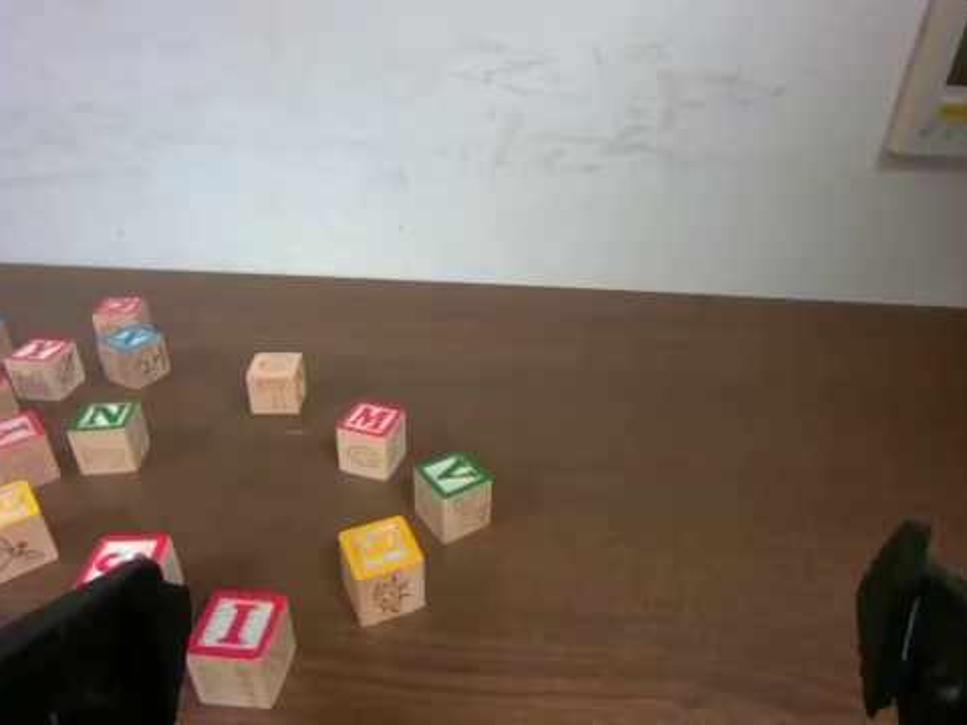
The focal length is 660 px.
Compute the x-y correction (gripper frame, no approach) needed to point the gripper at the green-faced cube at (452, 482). It's 0.8 inches left and 4.7 inches down.
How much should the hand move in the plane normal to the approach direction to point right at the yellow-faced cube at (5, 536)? Move 8.7 inches left and 4.8 inches down.
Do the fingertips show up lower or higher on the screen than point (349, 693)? In the shot, the fingertips appear higher than point (349, 693).
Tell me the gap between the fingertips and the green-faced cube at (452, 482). roughly 9.3 inches
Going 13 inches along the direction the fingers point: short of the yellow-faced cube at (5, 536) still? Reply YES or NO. NO
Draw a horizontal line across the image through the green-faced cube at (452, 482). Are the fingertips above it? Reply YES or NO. NO.
